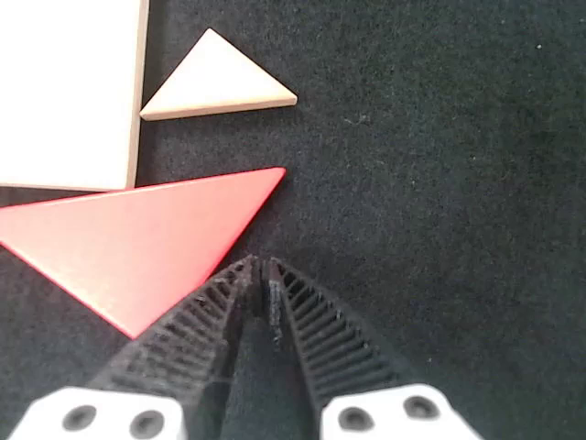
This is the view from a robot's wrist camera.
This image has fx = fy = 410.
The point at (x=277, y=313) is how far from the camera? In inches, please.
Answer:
4.5 inches.
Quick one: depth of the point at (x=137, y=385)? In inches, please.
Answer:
3.2 inches.
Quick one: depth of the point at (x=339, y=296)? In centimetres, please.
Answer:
13.8 centimetres.
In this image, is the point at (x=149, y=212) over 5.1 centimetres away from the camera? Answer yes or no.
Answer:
Yes.
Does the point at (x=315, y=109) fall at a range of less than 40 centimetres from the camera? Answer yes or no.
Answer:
Yes.
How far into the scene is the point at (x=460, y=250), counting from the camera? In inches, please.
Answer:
5.7 inches.
